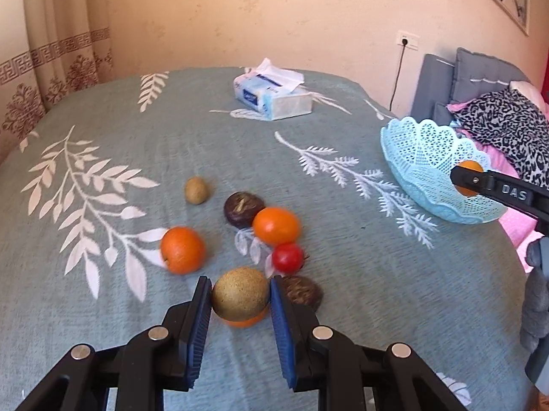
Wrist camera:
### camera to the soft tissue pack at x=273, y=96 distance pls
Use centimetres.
Approximately 38.2 centimetres.

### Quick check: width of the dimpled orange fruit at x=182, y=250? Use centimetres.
My estimate is 3.7 centimetres.

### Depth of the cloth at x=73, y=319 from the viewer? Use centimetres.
Depth: 17.4 centimetres.

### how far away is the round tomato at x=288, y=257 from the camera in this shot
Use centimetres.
It's about 20.9 centimetres away.

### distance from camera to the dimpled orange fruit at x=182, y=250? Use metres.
It's roughly 0.197 metres from the lens.

